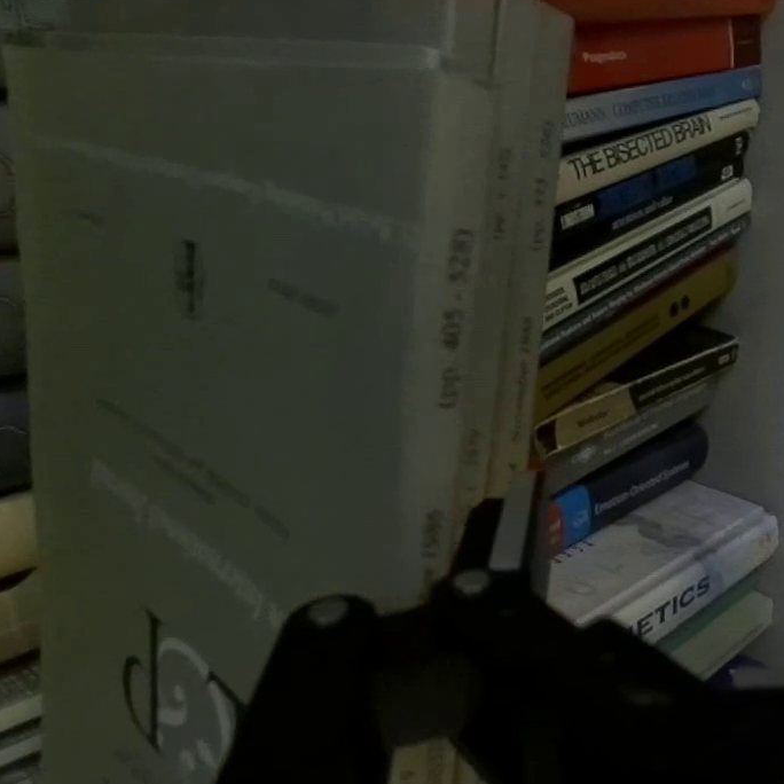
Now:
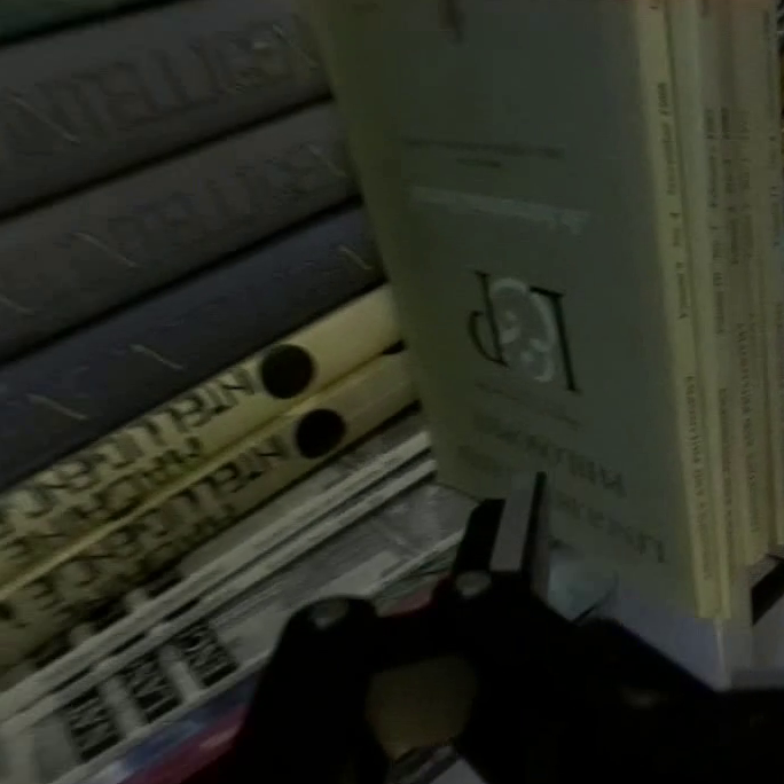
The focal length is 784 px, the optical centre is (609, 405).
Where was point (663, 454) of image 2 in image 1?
out of view
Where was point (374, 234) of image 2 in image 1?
[2, 435]
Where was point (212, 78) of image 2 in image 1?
out of view
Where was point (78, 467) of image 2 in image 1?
out of view
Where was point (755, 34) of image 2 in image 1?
[499, 344]
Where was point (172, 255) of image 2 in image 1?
out of view
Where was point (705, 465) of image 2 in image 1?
out of view
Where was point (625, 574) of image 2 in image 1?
out of view
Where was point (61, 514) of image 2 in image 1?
out of view
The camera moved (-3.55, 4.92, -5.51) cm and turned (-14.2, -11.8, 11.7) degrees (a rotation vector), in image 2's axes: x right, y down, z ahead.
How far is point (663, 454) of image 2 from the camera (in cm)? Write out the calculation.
Match in image 1: out of view, so can't triangulate
Depth ≈ 25.1 cm
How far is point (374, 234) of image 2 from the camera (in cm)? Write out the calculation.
Match in image 1: (2, 435)
Lens distortion: small
With the camera's turn undone = (2, 435) rotated by (14.2, 11.8, -11.7) degrees = (223, 342)
Disparity in x = 223 − 374 = -151 px
Pixels from centre = 223 − 609 = -386 px
Depth = (focal length × move right − pixels from centre × move ahead) ÷ disparity = (784 × (-3.55) − (-386) × (-5.51)) ÷ (-151) = (-2783.2 − 2126.86) ÷ (-151) = -4910.06 ÷ (-151) = 32.5 cm
